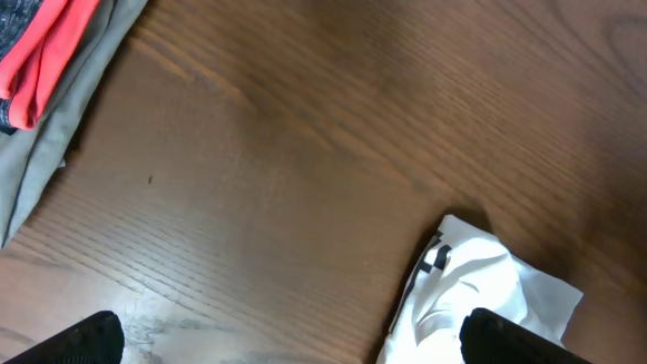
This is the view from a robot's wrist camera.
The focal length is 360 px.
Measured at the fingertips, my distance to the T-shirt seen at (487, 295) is 10.4 in.
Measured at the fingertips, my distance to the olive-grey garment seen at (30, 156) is 9.9 in.
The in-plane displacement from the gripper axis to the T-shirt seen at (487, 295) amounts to 6.4 in right and 5.1 in down.
